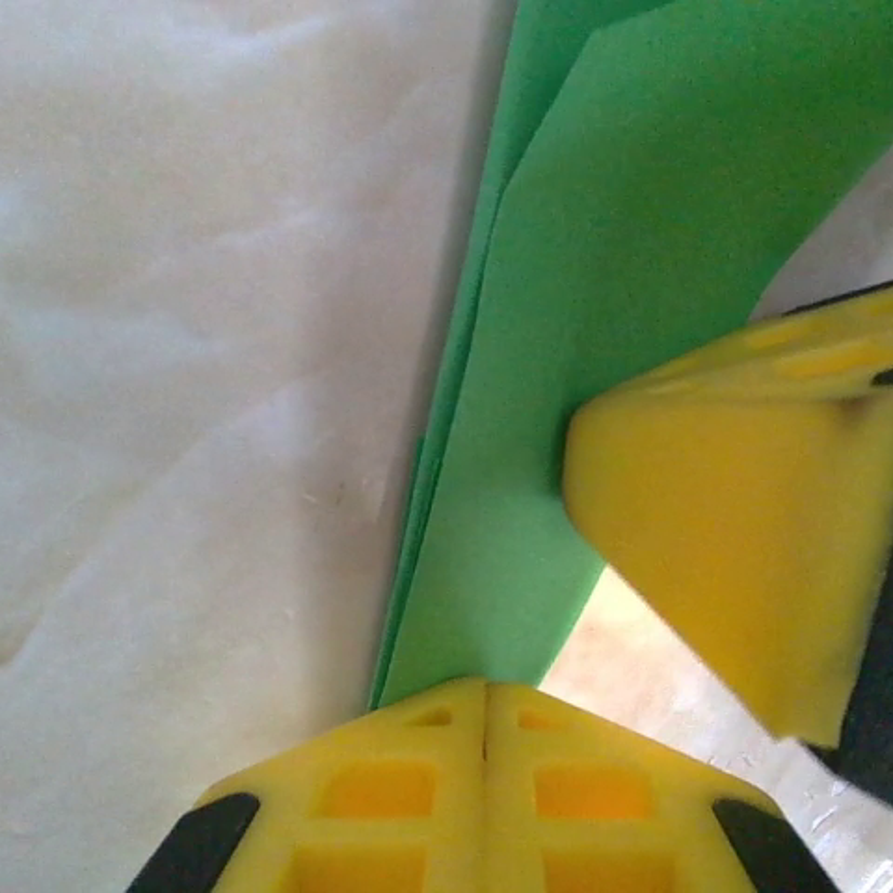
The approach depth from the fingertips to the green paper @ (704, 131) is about 0.024 meters.
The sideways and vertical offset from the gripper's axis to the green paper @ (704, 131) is 0.025 meters right and 0.068 meters up.
